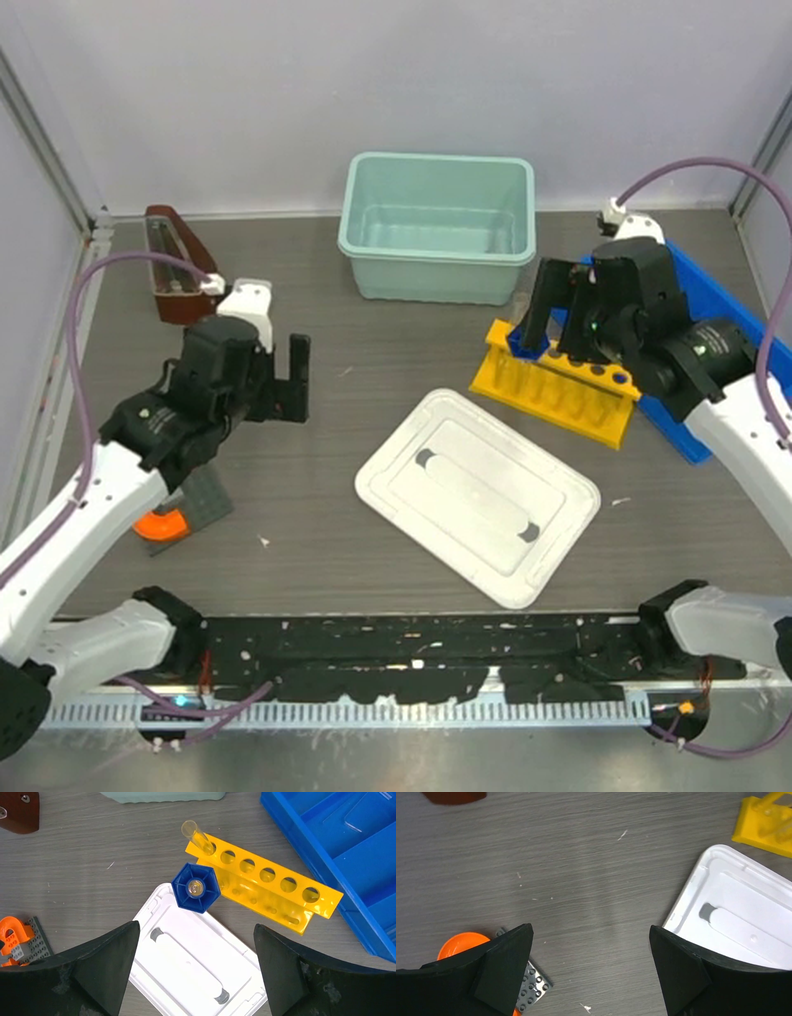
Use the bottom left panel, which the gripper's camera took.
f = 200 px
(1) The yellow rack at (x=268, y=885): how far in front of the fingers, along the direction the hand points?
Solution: 12.2 centimetres
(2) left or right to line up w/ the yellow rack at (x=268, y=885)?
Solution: Right
